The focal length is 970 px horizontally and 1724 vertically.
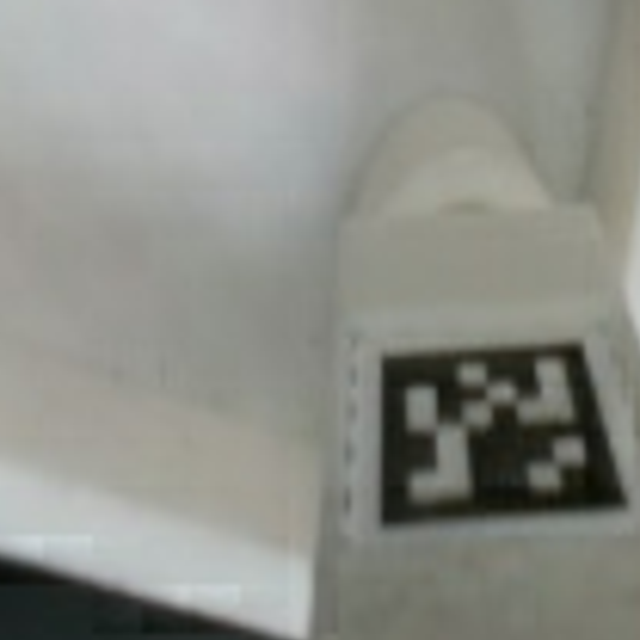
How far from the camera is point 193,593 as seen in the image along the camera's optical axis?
0.153m

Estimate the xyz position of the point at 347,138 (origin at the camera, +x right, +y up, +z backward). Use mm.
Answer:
(4, 15, -146)

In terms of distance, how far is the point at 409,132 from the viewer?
143 millimetres

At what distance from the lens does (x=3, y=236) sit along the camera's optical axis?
5.87 inches

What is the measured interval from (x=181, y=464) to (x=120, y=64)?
35 millimetres

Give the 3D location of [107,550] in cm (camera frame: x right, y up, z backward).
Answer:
(-3.2, -1.9, -15.3)

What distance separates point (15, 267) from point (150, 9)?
3.0 centimetres

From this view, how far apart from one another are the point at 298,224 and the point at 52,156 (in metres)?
0.035

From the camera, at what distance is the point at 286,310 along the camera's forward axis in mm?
150

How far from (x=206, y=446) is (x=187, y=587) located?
1.2 centimetres

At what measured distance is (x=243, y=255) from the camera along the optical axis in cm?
14.9

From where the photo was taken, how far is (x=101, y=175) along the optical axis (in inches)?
5.80

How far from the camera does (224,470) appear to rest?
0.153 metres

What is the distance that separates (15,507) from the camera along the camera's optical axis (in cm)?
15.2

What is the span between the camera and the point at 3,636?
15.9 centimetres

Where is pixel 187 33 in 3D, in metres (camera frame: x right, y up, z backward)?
(-0.019, 0.023, -0.144)
